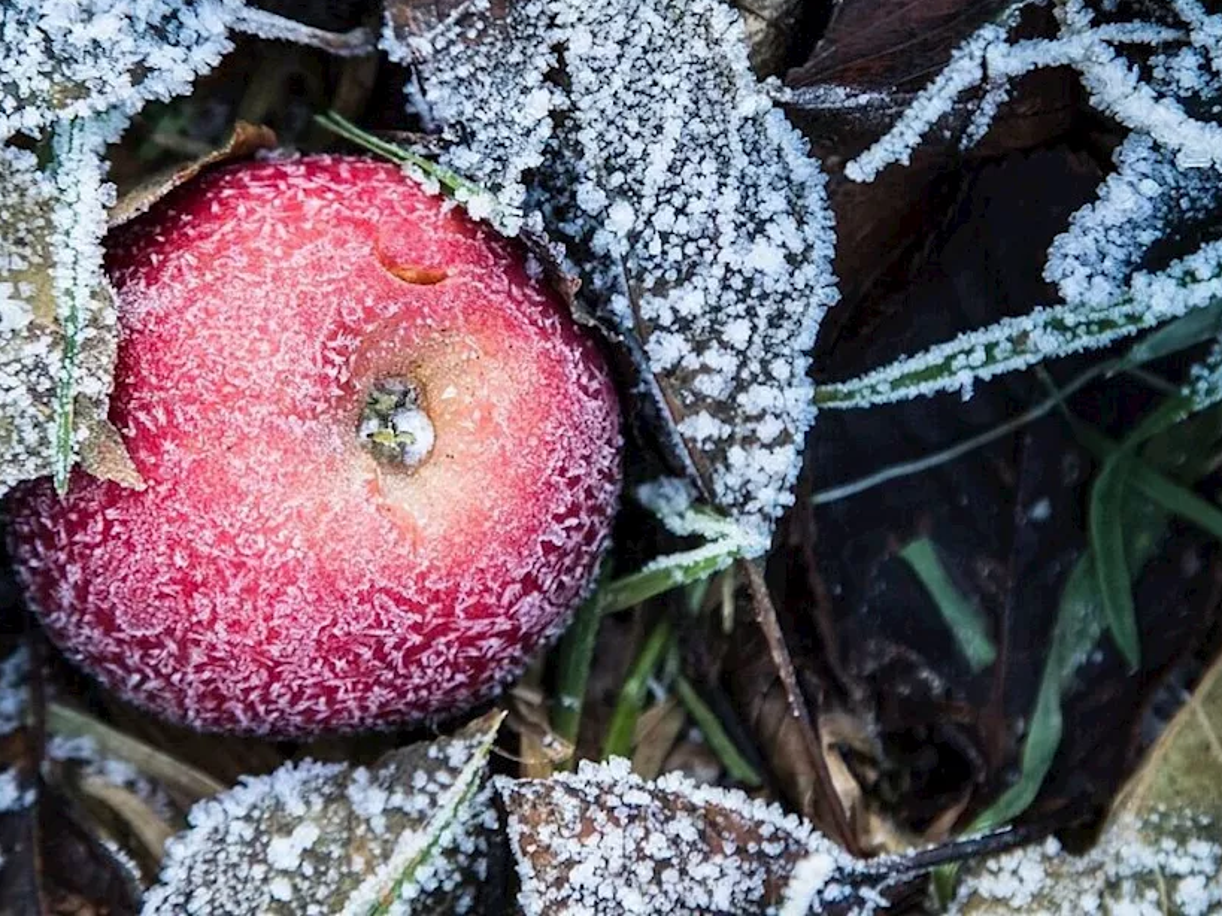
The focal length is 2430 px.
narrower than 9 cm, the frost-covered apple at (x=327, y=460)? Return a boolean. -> True
